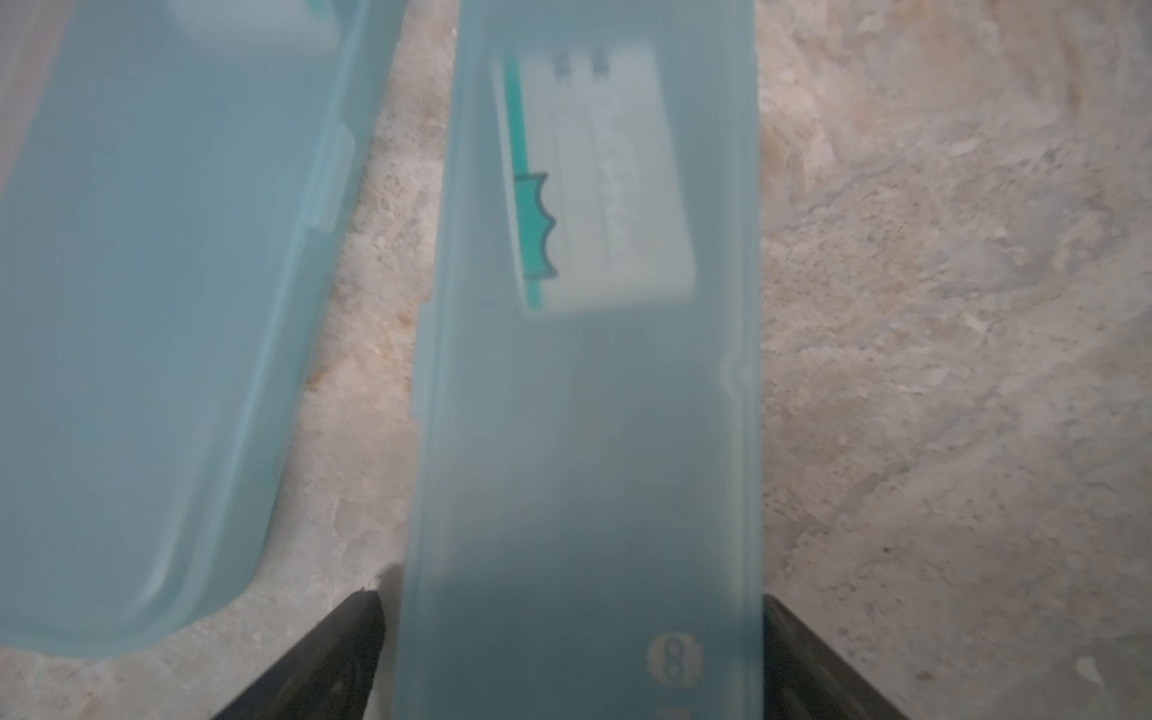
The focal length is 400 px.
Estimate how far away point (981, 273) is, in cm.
10.9
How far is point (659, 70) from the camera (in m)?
0.113
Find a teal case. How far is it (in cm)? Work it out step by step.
Location: (542, 381)
Endpoints: (415, 359), (758, 359)
Span in pixels = 758 − 415 = 343 px
Actual span ≈ 9.0 cm
Depth = focal length × actual span ÷ span in pixels = 400 × 9.0 ÷ 343 = 10.5 cm
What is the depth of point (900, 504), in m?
0.102
